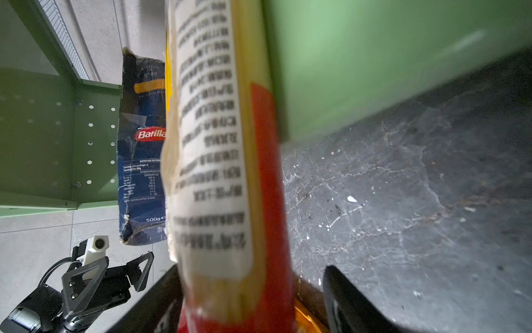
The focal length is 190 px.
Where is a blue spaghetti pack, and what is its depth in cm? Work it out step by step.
Position in the image: (141, 135)
Endpoints: (140, 57), (141, 244)
Span in pixels = √((141 − 140)² + (244 − 57)²) = 187 px
Real span ≈ 20.3 cm
Distance from the camera = focal length × real span / span in pixels = 190 × 20.3 / 187 = 20.6 cm
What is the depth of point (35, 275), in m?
0.59
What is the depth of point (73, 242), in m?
0.65
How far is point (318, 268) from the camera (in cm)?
21.3
